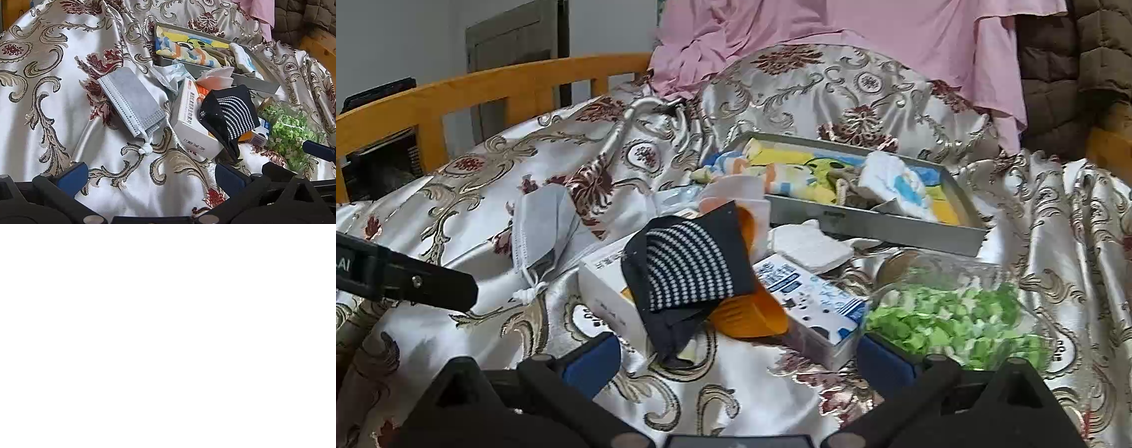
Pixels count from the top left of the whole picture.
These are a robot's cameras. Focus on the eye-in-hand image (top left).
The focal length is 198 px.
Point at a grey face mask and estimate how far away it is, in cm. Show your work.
Position in the image: (132, 102)
Edge pixels: (115, 69), (153, 134)
Apparent span = √((153 − 115)² + (134 − 69)²) = 75 px
Physical span ≈ 9.6 cm
Distance = focal length × physical span ÷ apparent span = 198 × 9.6 ÷ 75 = 25.3 cm
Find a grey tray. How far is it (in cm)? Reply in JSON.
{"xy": [252, 81], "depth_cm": 45.2}
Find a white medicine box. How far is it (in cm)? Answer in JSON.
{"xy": [193, 123], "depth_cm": 25.2}
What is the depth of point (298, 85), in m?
0.488
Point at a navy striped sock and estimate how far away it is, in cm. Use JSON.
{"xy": [229, 115], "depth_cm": 24.8}
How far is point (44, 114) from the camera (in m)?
0.189
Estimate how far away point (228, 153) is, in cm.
25.2
